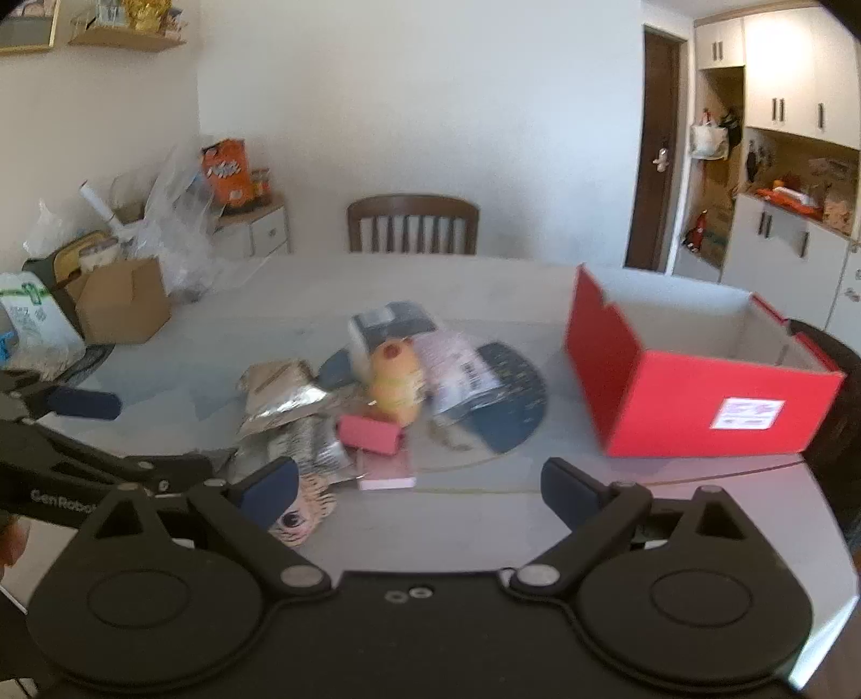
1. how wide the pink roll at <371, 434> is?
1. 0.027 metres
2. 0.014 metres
1.
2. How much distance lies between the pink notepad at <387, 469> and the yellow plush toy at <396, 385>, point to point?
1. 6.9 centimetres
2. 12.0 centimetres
1.
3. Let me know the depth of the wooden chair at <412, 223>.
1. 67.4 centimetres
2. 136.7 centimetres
2.
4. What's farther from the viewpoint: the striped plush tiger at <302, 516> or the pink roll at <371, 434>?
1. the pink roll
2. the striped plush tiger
1.
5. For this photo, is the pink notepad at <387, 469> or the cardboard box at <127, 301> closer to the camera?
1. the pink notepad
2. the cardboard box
1.
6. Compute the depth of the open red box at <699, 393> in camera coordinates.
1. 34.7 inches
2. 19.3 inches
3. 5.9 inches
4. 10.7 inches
4.
